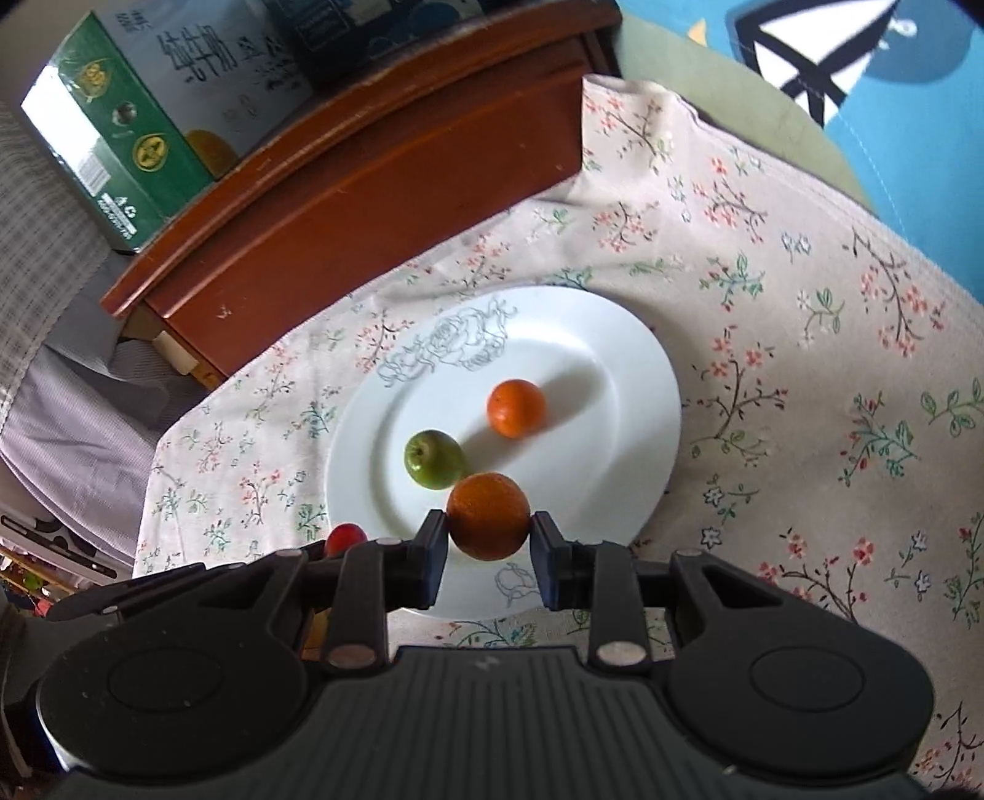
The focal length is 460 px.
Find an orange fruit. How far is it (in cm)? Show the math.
Pixel: (486, 504)
Edges: (482, 473), (496, 560)
Size in pixels = sqrt((496 - 482)^2 + (560 - 473)^2) = 88 px
Physical size: about 2.8 cm
Distance from the camera = focal length * physical size / size in pixels = 460 * 2.8 / 88 = 14.6 cm
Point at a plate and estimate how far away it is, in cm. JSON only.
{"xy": [599, 468], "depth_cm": 20.8}
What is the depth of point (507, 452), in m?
0.236
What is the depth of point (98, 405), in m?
0.444
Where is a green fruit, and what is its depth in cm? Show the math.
Pixel: (432, 456)
Edges: (410, 475), (457, 443)
Size in pixels = sqrt((457 - 410)^2 + (475 - 443)^2) = 57 px
Physical size: about 2.8 cm
Distance from the camera = focal length * physical size / size in pixels = 460 * 2.8 / 57 = 22.6 cm
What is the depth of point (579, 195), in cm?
32.8
